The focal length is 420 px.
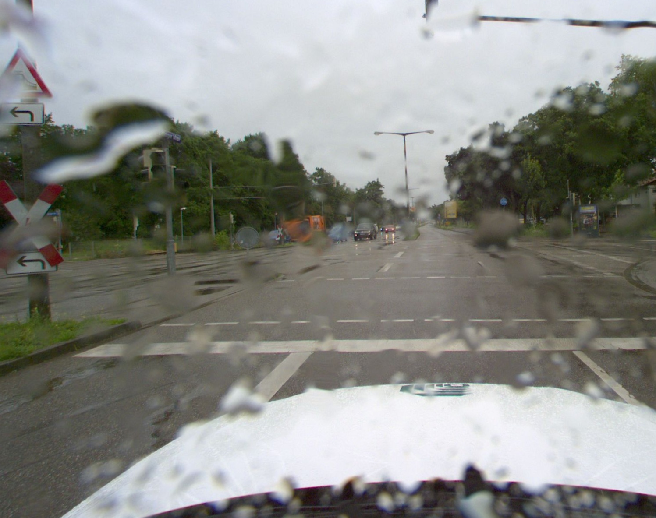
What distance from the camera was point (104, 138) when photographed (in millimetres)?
7568

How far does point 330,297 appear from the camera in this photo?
9229mm

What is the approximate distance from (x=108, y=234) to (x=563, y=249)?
17.8m

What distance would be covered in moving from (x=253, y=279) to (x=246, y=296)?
2.66m

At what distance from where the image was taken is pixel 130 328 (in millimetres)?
7582

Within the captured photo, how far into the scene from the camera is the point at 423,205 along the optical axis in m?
38.5

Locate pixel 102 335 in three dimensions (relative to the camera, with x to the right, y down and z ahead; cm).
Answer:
(-310, 105, 721)

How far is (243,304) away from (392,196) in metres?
31.5

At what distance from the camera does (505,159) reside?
129 ft

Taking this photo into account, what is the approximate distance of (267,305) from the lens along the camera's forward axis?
873cm

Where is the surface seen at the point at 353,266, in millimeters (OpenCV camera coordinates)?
(996, 256, 14947)

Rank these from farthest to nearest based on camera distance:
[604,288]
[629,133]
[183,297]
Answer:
[629,133], [183,297], [604,288]

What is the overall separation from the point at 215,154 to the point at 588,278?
62.5 meters

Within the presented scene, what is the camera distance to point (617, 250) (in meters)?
16.2

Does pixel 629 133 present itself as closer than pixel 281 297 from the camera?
No

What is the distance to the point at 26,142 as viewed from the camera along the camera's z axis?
224 ft

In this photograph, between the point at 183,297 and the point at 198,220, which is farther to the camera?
the point at 198,220

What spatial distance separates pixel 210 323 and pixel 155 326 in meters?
0.86

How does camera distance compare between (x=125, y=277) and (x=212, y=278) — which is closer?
(x=125, y=277)

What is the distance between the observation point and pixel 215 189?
64316 millimetres

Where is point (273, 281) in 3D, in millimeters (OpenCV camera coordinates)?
(-1389, 586, 12727)

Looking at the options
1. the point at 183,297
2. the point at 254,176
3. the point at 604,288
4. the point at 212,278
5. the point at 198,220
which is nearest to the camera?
the point at 604,288

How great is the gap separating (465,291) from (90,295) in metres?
6.58
